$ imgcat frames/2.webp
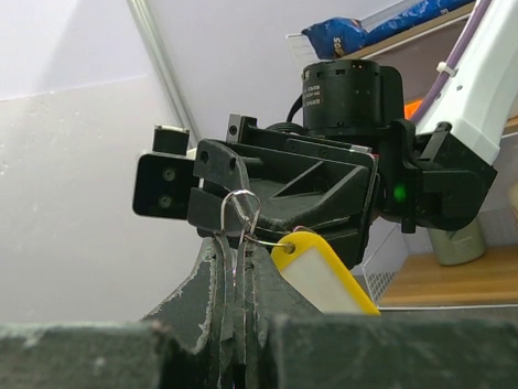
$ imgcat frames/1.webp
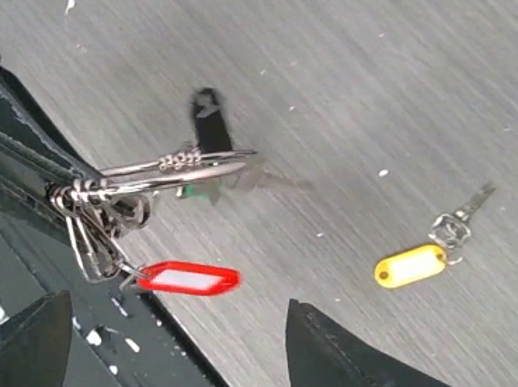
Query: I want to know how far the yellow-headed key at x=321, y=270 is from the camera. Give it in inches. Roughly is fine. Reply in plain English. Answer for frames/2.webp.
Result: About 6 inches from the camera.
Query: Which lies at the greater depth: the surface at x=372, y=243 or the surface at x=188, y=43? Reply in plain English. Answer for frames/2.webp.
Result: The surface at x=188, y=43 is further.
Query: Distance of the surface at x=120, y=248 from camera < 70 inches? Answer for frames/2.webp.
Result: yes
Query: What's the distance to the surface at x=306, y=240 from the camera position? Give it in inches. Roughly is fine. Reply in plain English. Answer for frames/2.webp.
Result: I'd say 6 inches.
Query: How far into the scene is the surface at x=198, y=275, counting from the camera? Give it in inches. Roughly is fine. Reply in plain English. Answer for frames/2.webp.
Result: 4 inches.
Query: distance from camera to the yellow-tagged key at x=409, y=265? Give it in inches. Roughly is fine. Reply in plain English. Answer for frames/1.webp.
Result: Maybe 16 inches.
